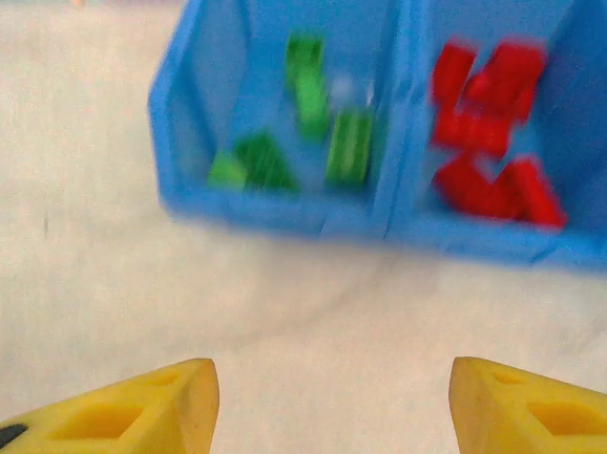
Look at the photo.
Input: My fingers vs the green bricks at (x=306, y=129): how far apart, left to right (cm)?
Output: 2.0 cm to the left
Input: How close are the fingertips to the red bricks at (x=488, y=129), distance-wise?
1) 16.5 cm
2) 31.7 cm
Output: 2) 31.7 cm
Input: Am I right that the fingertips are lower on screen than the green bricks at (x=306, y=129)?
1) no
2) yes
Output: 2) yes
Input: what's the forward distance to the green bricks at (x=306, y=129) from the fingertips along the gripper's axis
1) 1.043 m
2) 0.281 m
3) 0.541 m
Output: 2) 0.281 m
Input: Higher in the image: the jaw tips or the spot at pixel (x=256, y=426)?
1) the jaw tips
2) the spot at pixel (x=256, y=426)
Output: 1) the jaw tips
